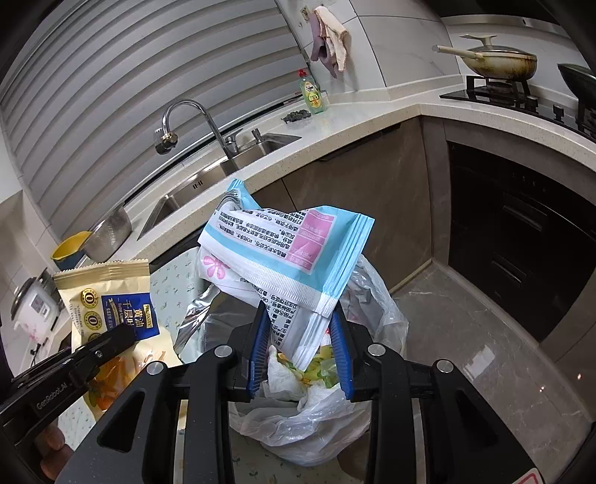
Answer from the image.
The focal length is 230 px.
depth at pixel <340, 359> - 3 in
camera depth of pixel <145, 174> - 35 in
camera range gap pixel <173, 273> over pixel <290, 419> - 11 in
distance camera to pixel <308, 311> - 4 in
nearer of pixel <357, 278> and pixel <112, 273> - pixel <112, 273>
true distance pixel <173, 273> to pixel <308, 311> - 18 in
